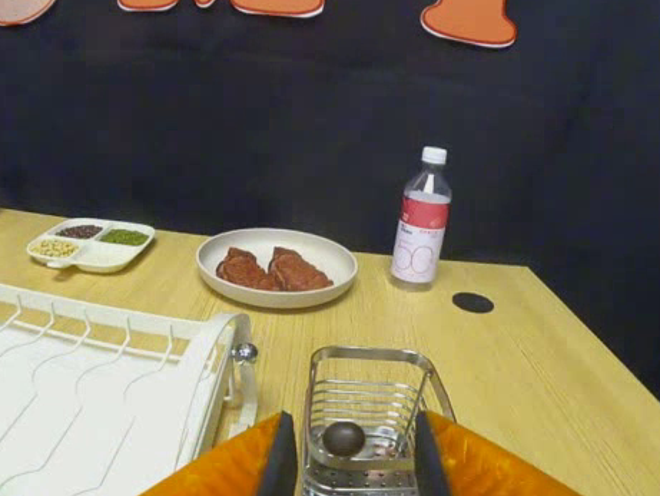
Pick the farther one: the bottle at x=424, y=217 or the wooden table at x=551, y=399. The bottle
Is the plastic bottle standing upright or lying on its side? Standing upright
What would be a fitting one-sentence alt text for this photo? A robot gripper reaches toward a small metal basket on a wooden table with a white rack, a plate of brown food, a divided dish and a bottle.
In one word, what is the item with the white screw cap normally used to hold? Liquid
